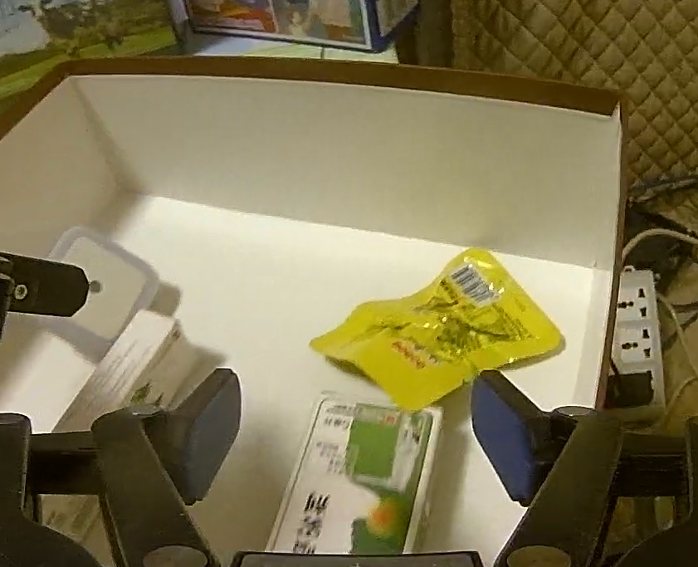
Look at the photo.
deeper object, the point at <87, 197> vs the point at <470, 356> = The point at <87, 197>.
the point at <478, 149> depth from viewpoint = 30cm.
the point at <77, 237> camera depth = 34cm.
